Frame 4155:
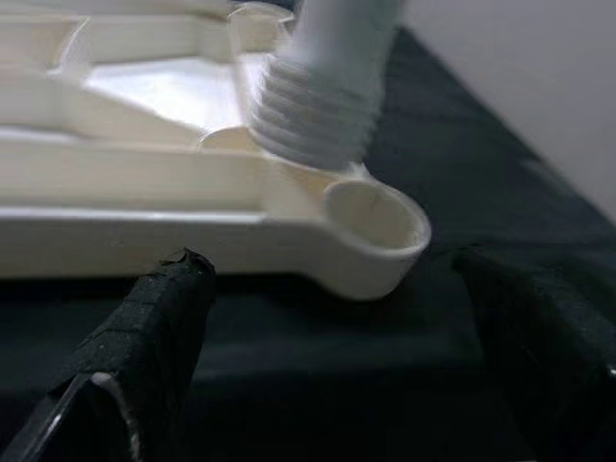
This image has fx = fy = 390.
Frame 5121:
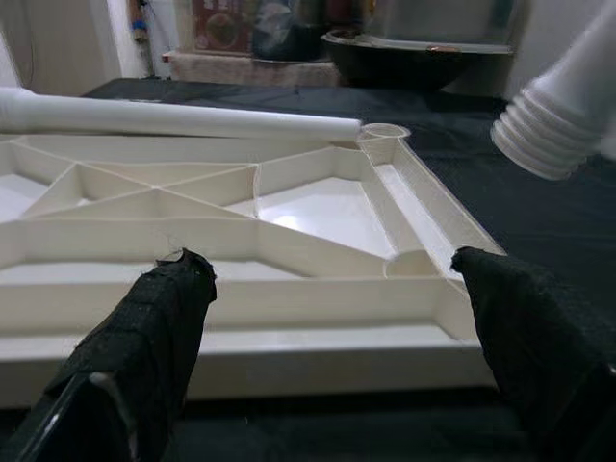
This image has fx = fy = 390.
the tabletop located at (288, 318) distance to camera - 6.9 inches
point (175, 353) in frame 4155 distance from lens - 2.9 inches
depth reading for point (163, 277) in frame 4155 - 3.1 inches
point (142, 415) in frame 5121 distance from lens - 2.5 inches
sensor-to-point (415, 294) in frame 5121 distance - 7.0 inches
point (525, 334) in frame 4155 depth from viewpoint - 2.9 inches
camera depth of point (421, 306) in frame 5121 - 7.1 inches
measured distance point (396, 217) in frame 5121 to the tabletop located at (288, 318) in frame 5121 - 4.3 inches
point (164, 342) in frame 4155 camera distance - 2.7 inches
